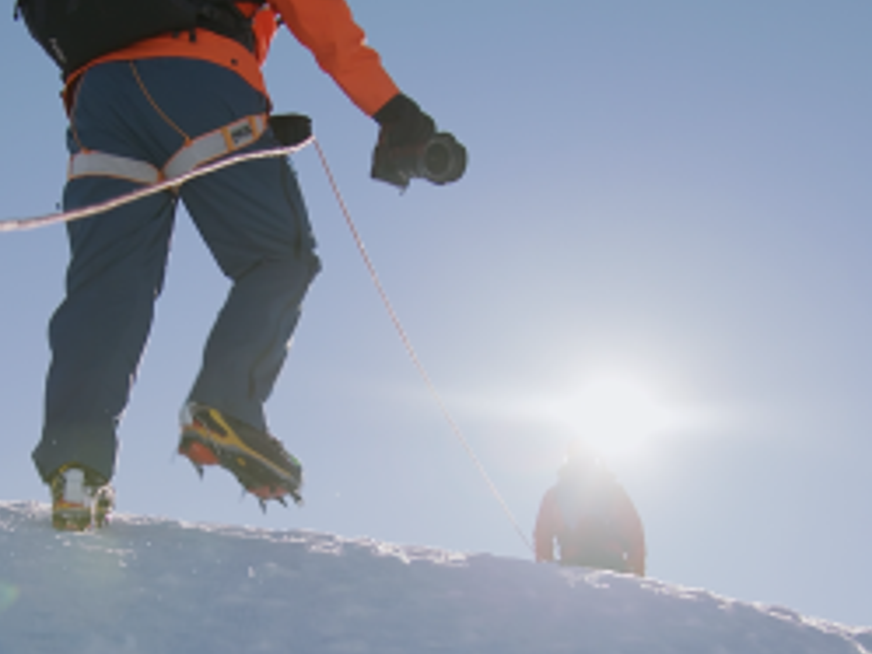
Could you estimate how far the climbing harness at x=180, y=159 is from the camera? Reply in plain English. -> The scene depth at the climbing harness at x=180, y=159 is 273 cm.
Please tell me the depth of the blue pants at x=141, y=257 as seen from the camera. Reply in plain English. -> Along the camera's viewing axis, the blue pants at x=141, y=257 are 273 cm out.
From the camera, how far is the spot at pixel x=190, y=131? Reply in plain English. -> Looking through the camera, the spot at pixel x=190, y=131 is about 271 cm away.
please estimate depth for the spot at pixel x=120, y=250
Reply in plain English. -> Looking through the camera, the spot at pixel x=120, y=250 is about 272 cm away.
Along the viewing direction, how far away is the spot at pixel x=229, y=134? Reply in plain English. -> The estimated depth of the spot at pixel x=229, y=134 from the camera is 272 cm.
